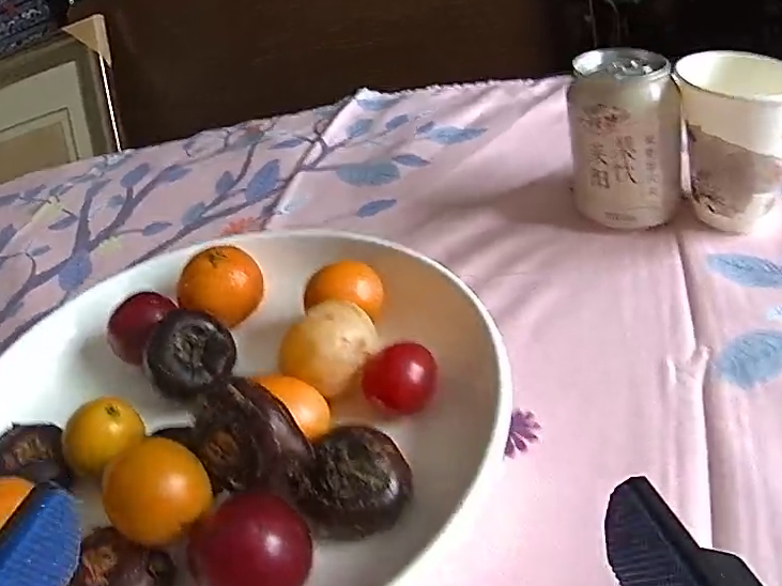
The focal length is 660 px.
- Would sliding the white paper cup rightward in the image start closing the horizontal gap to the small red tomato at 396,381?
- no
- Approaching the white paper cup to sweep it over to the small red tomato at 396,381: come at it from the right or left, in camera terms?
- right
